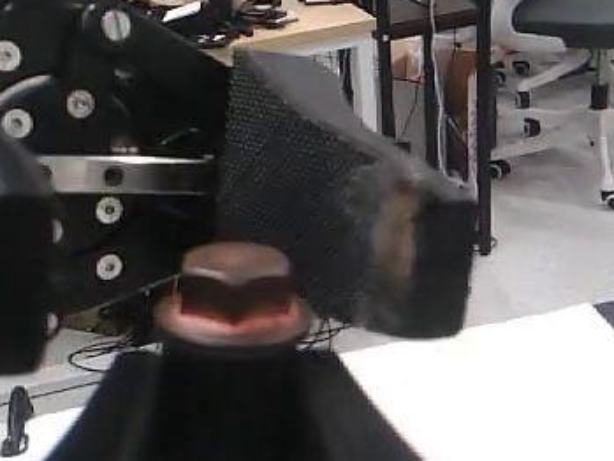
In camera coordinates, the point at x=486, y=458 has a depth of sixty-six centimetres.
The camera's distance to the point at x=511, y=213 is greater than its distance to the point at x=495, y=315 by forty-five centimetres.
The point at x=533, y=270 is farther from the camera than the point at x=136, y=145 by two hundred six centimetres.
With the point at x=310, y=280 set to zero depth, the point at x=458, y=145 sits at two hundred fifty-two centimetres.
The distance from the point at x=458, y=145 to the point at x=495, y=315 is seventy-six centimetres.
A string stretched from the point at x=136, y=145 to the point at x=533, y=270 would measure two hundred fifteen centimetres.
